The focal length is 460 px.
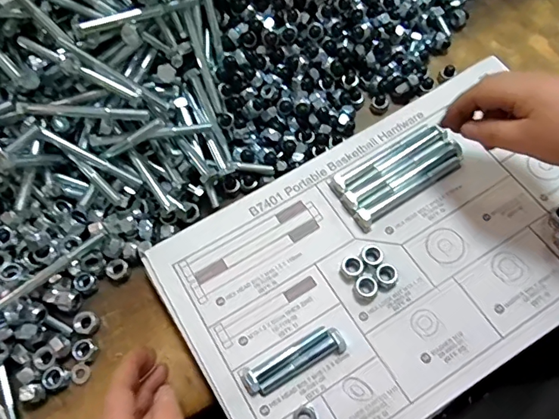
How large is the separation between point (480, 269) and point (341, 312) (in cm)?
11.9

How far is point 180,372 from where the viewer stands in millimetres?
377

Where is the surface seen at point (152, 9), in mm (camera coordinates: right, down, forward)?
(-109, -171, 397)

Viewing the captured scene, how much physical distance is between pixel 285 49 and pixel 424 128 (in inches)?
5.96

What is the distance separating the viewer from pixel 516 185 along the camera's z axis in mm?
404

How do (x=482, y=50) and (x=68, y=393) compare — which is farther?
(x=482, y=50)

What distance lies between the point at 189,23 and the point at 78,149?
15.0cm

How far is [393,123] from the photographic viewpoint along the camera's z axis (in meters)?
0.438

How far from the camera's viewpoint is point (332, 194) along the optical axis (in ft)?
1.348

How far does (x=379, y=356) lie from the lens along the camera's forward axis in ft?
1.155

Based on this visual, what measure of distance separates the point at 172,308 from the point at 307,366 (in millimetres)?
117

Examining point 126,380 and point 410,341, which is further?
point 410,341

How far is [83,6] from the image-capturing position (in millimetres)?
383

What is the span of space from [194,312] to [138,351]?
0.060 m

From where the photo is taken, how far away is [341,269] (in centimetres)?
37.6

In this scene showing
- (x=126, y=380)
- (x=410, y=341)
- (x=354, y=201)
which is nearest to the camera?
(x=126, y=380)

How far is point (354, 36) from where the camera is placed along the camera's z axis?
1.464ft

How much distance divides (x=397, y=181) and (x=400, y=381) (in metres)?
0.165

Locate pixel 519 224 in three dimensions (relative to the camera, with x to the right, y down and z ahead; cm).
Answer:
(20.1, 1.2, 38.8)

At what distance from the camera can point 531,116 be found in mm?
309

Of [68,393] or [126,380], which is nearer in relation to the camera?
[126,380]

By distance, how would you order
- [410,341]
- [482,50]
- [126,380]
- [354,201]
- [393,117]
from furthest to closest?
[482,50], [393,117], [354,201], [410,341], [126,380]

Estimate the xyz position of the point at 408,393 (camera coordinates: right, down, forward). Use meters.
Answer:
(0.095, 0.136, 0.340)
